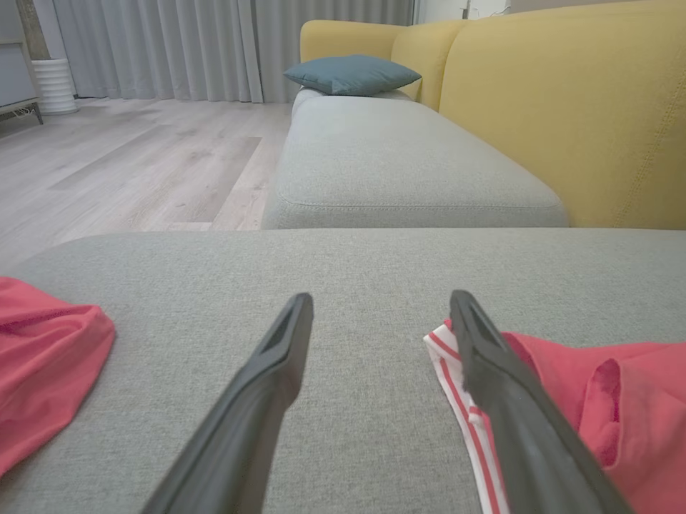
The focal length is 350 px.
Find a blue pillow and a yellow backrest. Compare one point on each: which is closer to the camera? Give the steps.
Blue pillow: pixel (355, 76), depth ~ 149.8 cm
Yellow backrest: pixel (641, 98), depth ~ 54.3 cm
Compare the depths: 54.3 < 149.8
Closer: yellow backrest
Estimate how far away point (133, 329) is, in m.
0.25
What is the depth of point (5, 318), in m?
0.21
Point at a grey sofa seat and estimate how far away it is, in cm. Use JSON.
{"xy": [581, 286], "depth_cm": 31.5}
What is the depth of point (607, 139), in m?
0.61
